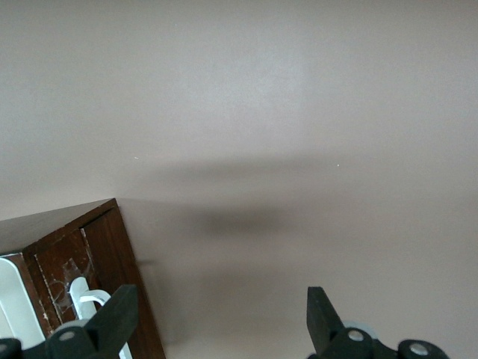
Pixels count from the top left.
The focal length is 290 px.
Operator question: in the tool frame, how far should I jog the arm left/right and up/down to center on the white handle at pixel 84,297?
The gripper should go 17.9 centimeters to the left and 11.6 centimeters down.
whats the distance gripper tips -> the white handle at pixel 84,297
27.4 centimeters in a straight line.
